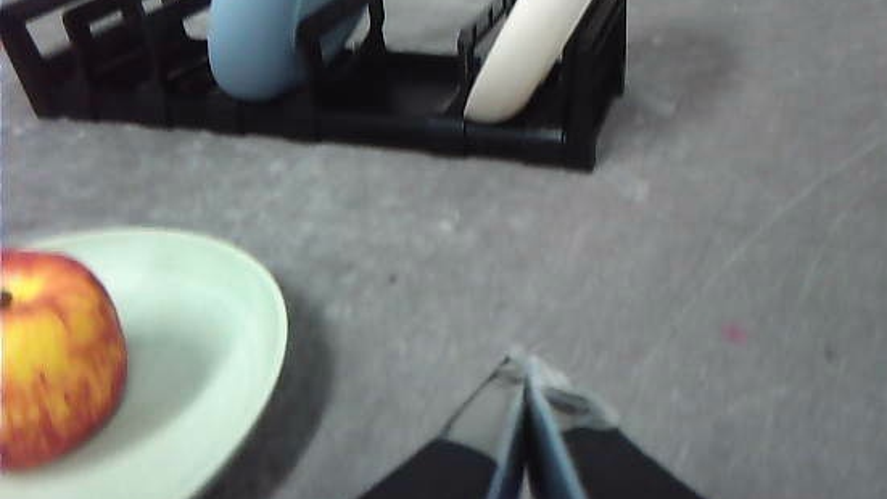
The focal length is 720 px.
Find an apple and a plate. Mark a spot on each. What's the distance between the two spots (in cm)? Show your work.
Apple: pixel (55, 356), depth ≈ 23.9 cm
Plate: pixel (195, 350), depth ≈ 31.4 cm
Gap across the image ≈ 1.5 cm
Depth gap = 31.4 - 23.9 = 7.5 cm
Straight-line distance = √(gap across the image² + depth gap²) = √(1.5² + 7.5²) = 7.6 cm
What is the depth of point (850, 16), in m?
0.59
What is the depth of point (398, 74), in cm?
52.6
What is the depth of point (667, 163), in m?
0.42
